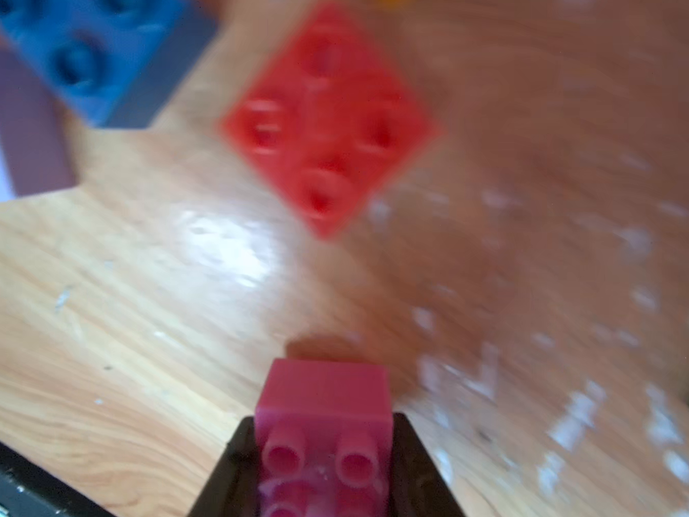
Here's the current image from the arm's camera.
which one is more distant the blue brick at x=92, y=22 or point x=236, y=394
point x=236, y=394

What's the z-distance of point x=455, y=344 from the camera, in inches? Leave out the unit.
4.0

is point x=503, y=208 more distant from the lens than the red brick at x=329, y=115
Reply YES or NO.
YES

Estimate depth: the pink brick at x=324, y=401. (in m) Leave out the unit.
0.078

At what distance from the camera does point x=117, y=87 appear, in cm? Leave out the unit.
6.7

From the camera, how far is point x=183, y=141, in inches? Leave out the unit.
3.4

